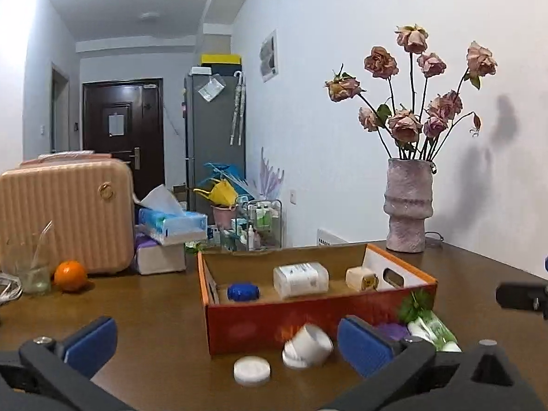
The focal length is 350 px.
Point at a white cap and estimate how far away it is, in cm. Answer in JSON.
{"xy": [252, 371], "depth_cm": 35.6}
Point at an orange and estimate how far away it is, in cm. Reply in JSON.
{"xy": [71, 279], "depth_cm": 58.2}
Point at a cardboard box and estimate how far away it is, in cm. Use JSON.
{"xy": [267, 322], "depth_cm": 39.7}
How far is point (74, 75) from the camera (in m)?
3.984
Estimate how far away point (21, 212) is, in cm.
60.0
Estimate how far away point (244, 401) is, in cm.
31.9
